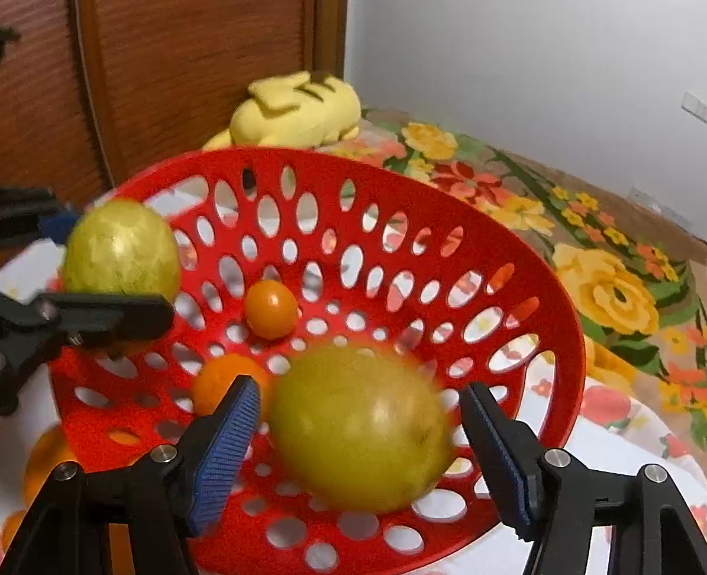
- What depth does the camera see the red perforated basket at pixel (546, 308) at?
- 150 mm
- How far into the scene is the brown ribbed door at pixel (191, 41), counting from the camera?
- 652 mm
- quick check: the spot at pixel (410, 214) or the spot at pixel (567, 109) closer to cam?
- the spot at pixel (410, 214)
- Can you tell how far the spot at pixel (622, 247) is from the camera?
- 791 mm
